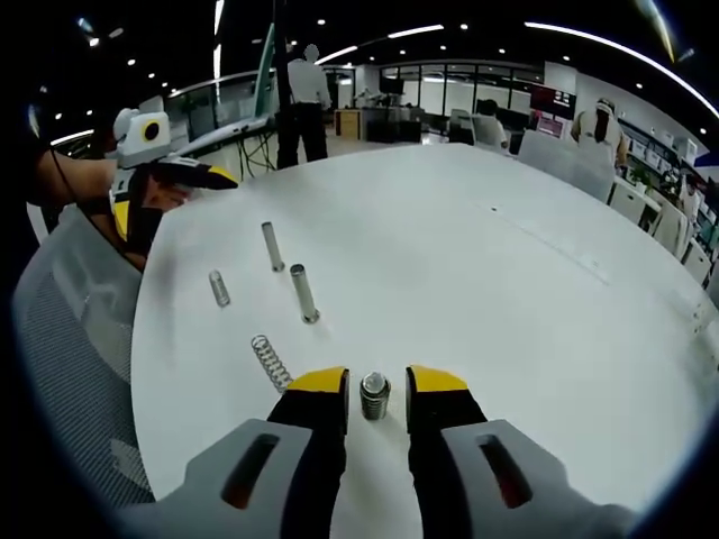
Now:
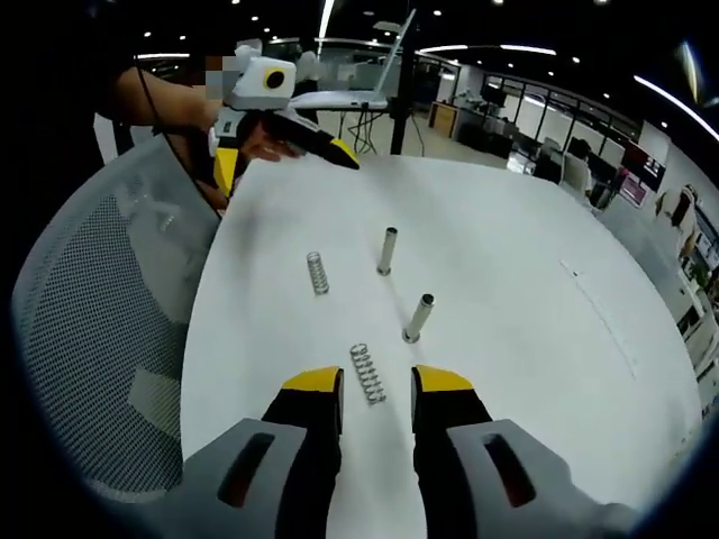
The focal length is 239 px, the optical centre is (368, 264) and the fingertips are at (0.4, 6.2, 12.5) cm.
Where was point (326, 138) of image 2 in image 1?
[204, 169]
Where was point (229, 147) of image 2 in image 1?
[122, 201]
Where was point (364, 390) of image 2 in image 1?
[275, 381]
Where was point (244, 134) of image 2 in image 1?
[139, 188]
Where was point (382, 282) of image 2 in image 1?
[278, 277]
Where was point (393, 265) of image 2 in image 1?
[289, 260]
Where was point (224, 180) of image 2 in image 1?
[121, 228]
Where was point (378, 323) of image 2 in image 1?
[279, 315]
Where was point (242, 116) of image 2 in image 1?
[132, 172]
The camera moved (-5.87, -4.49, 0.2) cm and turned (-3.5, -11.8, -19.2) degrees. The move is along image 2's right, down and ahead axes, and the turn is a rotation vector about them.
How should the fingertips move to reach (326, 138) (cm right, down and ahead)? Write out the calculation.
Match in image 1: (204, 169)
Lens distortion: too large to triangulate
Estimated depth ≈ 24.6 cm
Right of the camera ≈ -4.9 cm
Down from the camera ≈ -14.7 cm
From the fingertips = (right, down, depth) - fingertips = (-4.9, -14.7, 24.6) - (0.4, 6.2, 12.5) = (-5.3, -20.9, 12.1) cm
If I closed now, would that point be between the fingertips? no
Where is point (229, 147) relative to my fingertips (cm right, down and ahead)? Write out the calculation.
Match in image 1: (122, 201)
Lens distortion: too large to triangulate
Estimated depth ≈ 17.4 cm
Right of the camera ≈ -12.9 cm
Down from the camera ≈ -10.9 cm
From the fingertips = (right, down, depth) - fingertips = (-12.9, -10.9, 17.4) - (0.4, 6.2, 12.5) = (-13.3, -17.1, 4.9) cm
If I closed now, would that point be between the fingertips? no
